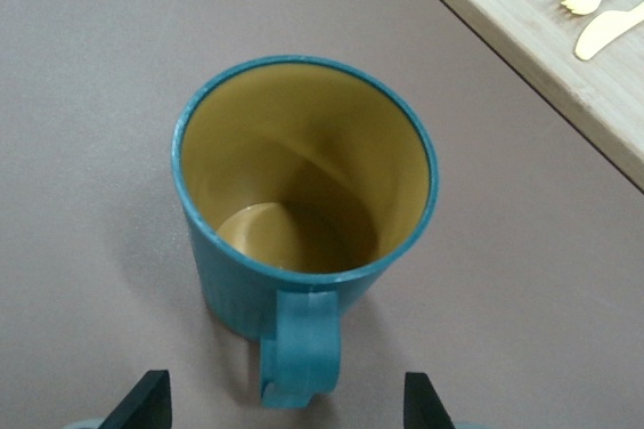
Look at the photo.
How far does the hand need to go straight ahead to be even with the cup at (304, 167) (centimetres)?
4.8 cm

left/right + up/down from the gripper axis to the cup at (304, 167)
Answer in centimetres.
Right by 0.6 cm; up by 8.9 cm

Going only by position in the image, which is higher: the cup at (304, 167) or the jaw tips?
The cup at (304, 167)

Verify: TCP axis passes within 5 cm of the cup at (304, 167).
Nope

